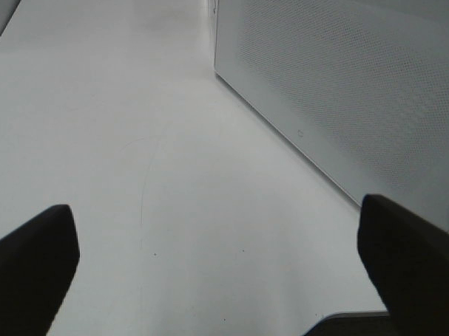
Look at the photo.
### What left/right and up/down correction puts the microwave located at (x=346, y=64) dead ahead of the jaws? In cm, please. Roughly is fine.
right: 12 / up: 2

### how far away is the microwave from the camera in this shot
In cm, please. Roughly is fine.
33

